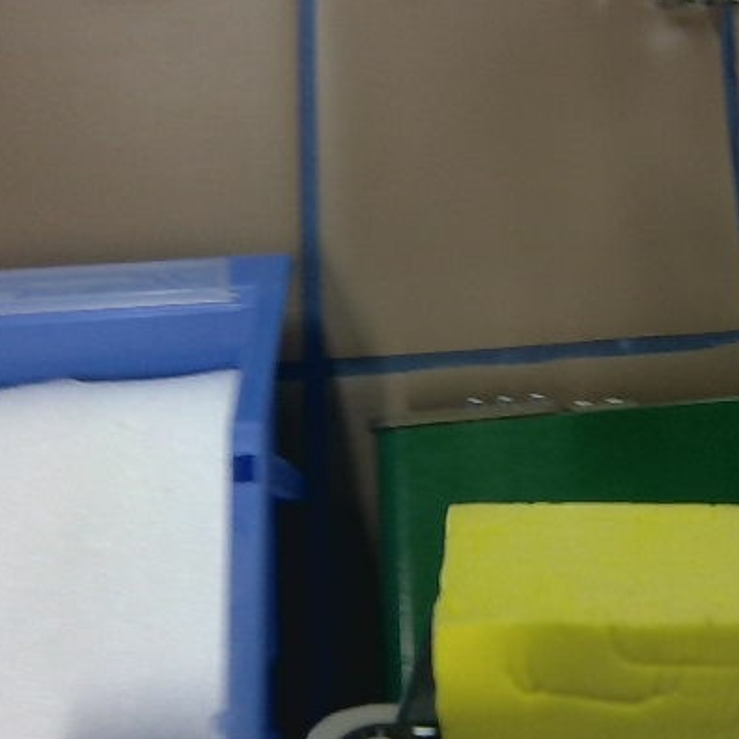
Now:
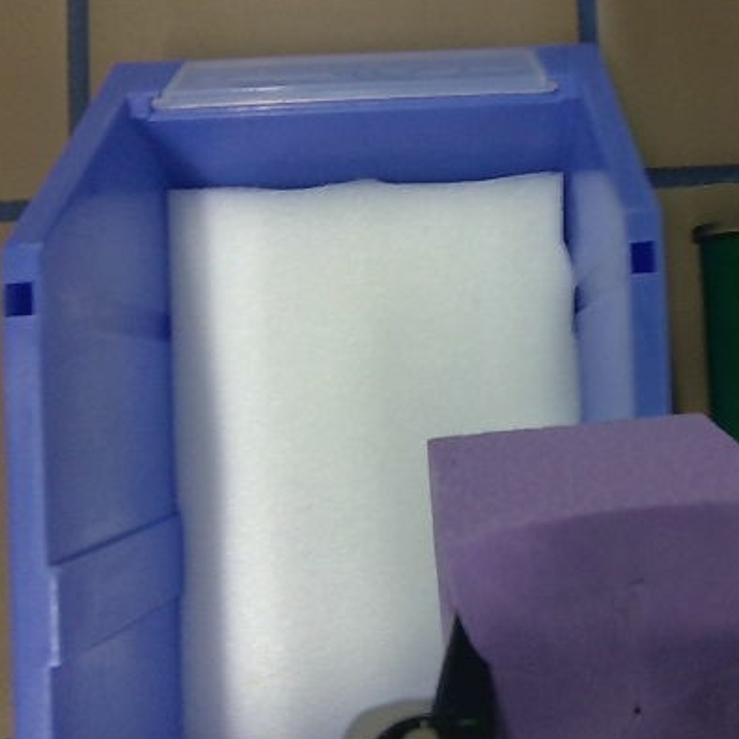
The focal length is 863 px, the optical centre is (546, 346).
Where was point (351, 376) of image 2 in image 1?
[37, 572]
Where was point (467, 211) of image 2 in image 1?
[166, 407]
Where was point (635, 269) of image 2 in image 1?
[237, 479]
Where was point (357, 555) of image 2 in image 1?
out of view
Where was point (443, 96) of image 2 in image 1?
[125, 306]
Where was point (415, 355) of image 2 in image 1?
[104, 550]
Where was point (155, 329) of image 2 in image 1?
out of view
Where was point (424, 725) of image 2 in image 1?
on the gripper
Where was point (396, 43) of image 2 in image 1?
[123, 248]
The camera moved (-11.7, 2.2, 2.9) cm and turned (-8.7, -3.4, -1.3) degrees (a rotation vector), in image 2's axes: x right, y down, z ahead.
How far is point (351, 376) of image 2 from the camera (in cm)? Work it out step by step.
In image 1: (37, 572)
Lens distortion: small
Without the rotation = (37, 572) rotated by (8.7, 3.4, 1.3) degrees = (113, 421)
Shift in x = 113 - 351 = -238 px
Pixels from centre = 113 - 546 = -433 px
Depth = (focal length * move right - pixels from centre * move ahead) / shift = (863 * (-11.7) - (-433) * 2.9) / (-238) = (-10097.1 - (-1255.7)) / (-238) = -8841.4 / (-238) = 37.1 cm
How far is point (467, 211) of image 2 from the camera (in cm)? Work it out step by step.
In image 1: (166, 407)
Lens distortion: small
Without the rotation = (166, 407) rotated by (8.7, 3.4, 1.3) degrees = (225, 268)
Shift in x = 225 - 467 = -242 px
Pixels from centre = 225 - 546 = -321 px
Depth = (focal length * move right - pixels from centre * move ahead) / shift = (863 * (-11.7) - (-321) * 2.9) / (-242) = (-10097.1 - (-930.9)) / (-242) = -9166.2 / (-242) = 37.9 cm
